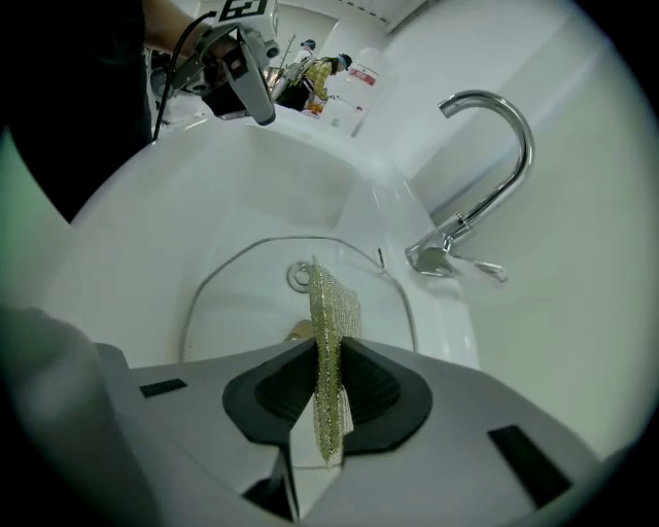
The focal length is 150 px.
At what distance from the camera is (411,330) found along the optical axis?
0.566 feet

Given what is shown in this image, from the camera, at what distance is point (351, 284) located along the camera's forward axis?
0.281 m

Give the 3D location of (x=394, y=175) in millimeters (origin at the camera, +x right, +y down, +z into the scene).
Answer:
(190, -257, 409)

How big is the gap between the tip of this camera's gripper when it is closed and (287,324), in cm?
16.6

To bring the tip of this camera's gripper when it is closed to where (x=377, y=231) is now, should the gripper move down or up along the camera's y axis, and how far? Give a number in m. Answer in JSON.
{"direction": "up", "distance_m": 0.111}

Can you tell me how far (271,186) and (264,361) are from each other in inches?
15.60

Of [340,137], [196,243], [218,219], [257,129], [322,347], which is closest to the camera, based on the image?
[322,347]

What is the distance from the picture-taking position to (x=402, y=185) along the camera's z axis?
0.376 metres

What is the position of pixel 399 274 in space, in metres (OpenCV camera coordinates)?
(0.104, 0.019, 0.227)

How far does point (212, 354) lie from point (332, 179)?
45.9cm

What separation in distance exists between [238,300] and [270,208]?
0.219m

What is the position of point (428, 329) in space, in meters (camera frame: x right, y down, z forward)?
(0.141, 0.098, 0.192)

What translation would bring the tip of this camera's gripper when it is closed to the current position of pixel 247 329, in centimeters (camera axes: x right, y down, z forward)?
(-12.2, 5.2, 10.7)

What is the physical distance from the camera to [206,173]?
22.8cm

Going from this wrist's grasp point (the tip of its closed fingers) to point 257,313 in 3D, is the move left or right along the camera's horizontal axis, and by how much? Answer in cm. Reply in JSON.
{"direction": "left", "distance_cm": 11.3}

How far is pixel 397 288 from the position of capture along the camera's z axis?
207mm

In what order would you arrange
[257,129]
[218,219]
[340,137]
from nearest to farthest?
[218,219], [257,129], [340,137]

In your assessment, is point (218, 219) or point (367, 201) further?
point (367, 201)

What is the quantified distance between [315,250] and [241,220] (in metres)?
0.173

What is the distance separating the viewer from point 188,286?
0.619 feet

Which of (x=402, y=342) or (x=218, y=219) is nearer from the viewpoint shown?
(x=402, y=342)

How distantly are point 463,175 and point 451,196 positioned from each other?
7.4 centimetres

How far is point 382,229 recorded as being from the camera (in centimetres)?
27.5

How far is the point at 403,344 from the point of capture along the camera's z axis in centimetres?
17.2

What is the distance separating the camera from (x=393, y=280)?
0.218 m

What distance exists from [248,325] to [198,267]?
0.127 meters

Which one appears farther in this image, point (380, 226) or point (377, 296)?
point (380, 226)
